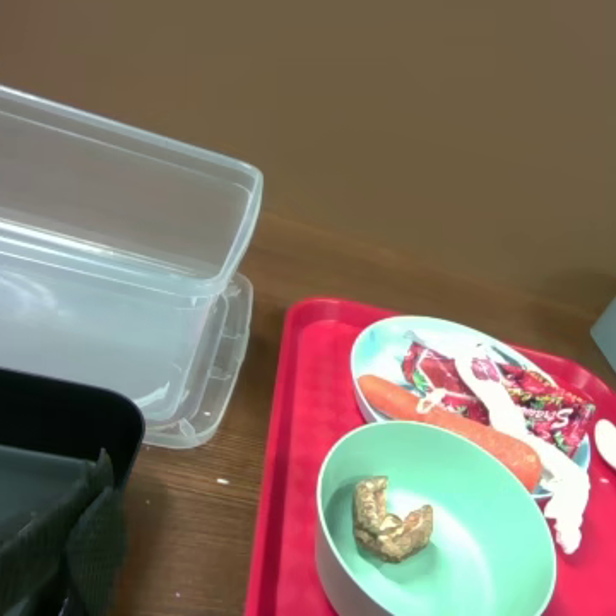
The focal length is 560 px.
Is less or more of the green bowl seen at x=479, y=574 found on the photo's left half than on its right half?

Less

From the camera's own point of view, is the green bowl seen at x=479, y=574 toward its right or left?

Right

